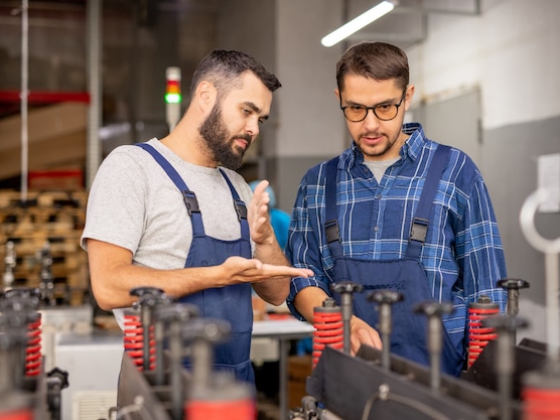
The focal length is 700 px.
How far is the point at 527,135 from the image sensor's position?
409cm

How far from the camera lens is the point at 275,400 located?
4.61 meters

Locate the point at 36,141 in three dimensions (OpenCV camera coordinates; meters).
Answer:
(-2.22, -0.63, 6.34)

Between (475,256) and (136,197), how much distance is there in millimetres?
883

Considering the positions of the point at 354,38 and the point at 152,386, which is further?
the point at 354,38

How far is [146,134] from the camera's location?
7.35 metres

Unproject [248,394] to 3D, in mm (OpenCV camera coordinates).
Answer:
(-40, 234, 884)

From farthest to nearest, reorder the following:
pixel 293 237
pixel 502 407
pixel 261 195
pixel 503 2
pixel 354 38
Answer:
1. pixel 354 38
2. pixel 503 2
3. pixel 293 237
4. pixel 261 195
5. pixel 502 407

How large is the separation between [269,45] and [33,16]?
9.48 ft

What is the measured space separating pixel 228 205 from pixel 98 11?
19.4ft

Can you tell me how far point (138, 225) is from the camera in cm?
165

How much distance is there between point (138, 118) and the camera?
7351 mm

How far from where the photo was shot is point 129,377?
1.30 metres

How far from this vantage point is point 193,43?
7508mm

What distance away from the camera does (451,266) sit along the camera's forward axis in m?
1.83

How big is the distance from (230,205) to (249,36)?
5113 millimetres

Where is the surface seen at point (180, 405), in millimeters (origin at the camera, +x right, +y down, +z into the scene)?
(-160, 314, 1120)

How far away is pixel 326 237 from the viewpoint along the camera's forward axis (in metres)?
1.92

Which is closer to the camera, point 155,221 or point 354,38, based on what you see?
point 155,221

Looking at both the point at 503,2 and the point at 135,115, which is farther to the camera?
the point at 135,115

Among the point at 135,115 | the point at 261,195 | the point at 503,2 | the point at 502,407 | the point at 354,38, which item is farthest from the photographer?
the point at 135,115

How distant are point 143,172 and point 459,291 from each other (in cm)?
89

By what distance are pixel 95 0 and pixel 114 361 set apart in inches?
202
